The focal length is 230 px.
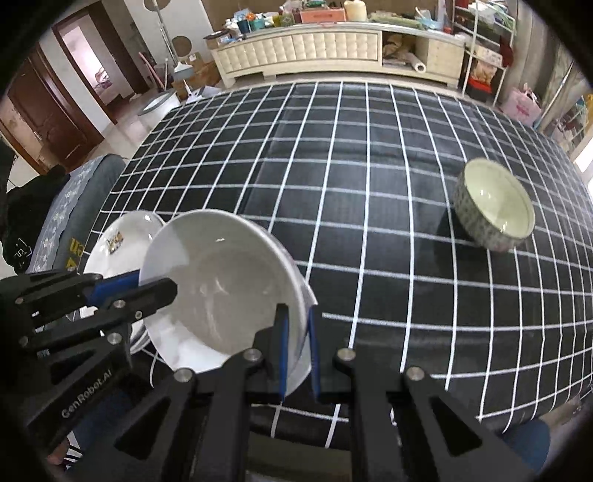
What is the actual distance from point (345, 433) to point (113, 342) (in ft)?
0.615

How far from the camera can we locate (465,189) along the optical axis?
0.164 meters

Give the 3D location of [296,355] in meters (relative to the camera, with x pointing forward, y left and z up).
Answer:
(0.099, 0.000, -0.048)

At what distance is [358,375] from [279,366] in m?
0.028

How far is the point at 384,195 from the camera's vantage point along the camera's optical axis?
0.776ft

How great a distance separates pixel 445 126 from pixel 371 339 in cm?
34.8

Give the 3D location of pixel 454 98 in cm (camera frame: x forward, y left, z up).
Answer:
(30.7, -33.5, 32.6)

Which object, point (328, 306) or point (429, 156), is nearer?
point (328, 306)

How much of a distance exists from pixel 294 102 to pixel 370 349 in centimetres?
39.8

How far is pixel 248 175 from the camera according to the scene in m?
0.283

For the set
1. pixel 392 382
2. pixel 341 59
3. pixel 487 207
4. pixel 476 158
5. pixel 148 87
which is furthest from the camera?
pixel 148 87

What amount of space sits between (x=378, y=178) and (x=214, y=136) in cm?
28.3

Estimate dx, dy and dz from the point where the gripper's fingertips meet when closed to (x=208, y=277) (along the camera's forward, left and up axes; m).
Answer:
(0.022, 0.063, 0.019)

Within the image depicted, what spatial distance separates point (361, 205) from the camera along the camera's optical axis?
23.6 centimetres

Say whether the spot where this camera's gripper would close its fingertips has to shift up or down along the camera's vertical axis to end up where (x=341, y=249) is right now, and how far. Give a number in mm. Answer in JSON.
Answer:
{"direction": "up", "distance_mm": 39}

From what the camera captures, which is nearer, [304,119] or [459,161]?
[459,161]

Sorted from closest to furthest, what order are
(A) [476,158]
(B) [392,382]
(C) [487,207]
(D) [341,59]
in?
(B) [392,382], (C) [487,207], (A) [476,158], (D) [341,59]

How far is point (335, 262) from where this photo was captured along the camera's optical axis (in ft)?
0.707

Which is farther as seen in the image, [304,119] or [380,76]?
[380,76]

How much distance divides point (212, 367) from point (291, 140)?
29.6cm

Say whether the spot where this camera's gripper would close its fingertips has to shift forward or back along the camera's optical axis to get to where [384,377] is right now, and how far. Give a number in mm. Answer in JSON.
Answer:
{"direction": "back", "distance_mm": 62}

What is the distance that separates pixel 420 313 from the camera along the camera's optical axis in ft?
0.591

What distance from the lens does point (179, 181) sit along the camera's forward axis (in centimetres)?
30.8

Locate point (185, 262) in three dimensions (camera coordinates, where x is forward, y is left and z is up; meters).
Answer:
(0.140, 0.075, -0.007)

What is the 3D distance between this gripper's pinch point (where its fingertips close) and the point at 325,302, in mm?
77

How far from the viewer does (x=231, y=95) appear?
1.347 feet

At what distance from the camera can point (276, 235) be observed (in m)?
0.239
